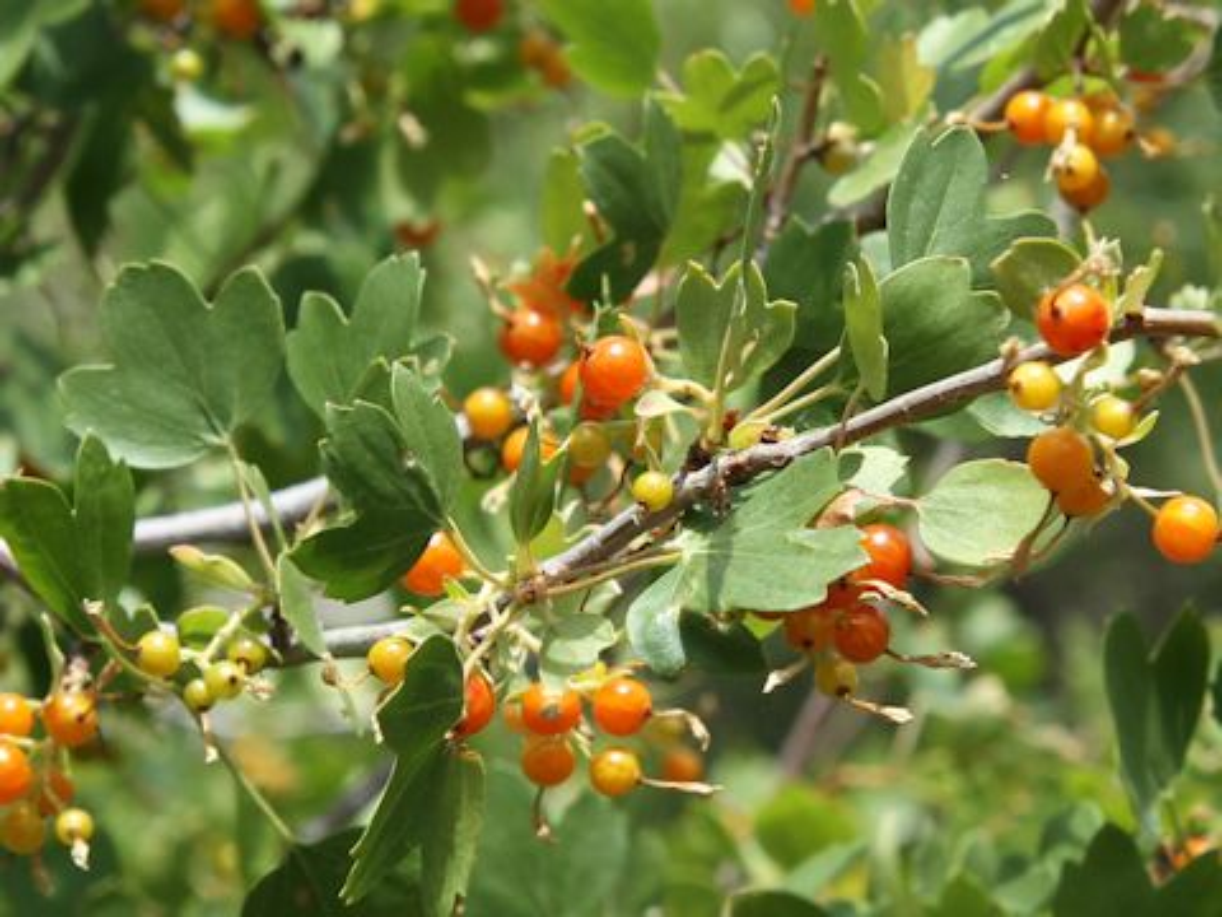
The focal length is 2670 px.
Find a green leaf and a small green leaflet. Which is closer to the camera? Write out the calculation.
Green leaf: pixel (413, 762), depth ≈ 29.9 cm
Small green leaflet: pixel (176, 365), depth ≈ 35.8 cm
Compare the depths: 29.9 < 35.8
Closer: green leaf
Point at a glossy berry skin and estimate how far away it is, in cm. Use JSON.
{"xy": [1073, 319], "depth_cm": 28.4}
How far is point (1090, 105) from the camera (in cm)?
36.3
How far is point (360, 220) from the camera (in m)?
0.48
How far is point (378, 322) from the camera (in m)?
0.35
